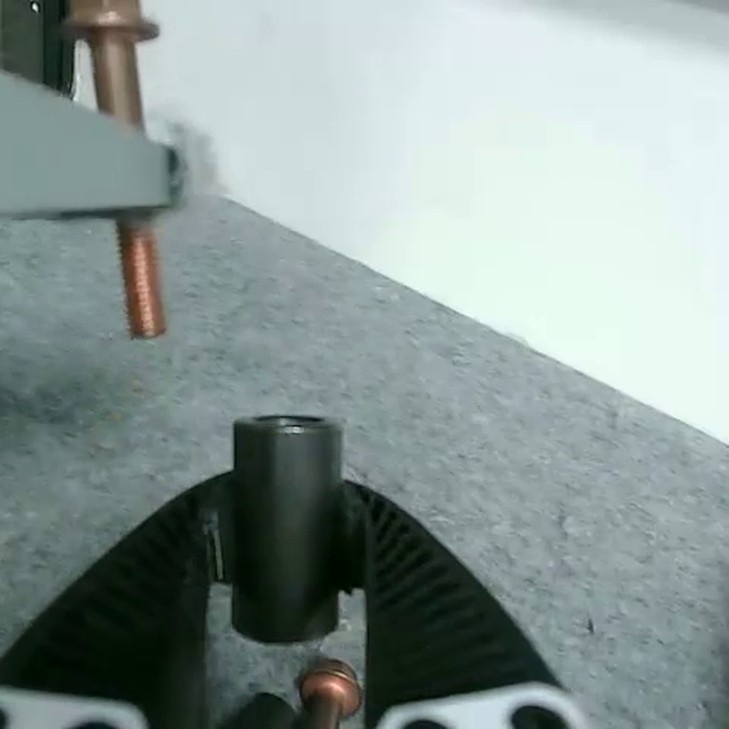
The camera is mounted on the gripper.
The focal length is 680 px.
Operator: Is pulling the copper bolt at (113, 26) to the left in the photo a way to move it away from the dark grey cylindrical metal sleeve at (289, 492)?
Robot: yes
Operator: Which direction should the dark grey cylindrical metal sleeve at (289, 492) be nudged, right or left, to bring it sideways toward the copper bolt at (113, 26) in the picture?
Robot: left
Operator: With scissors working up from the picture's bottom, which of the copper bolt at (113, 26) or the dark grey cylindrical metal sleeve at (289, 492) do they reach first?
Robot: the dark grey cylindrical metal sleeve
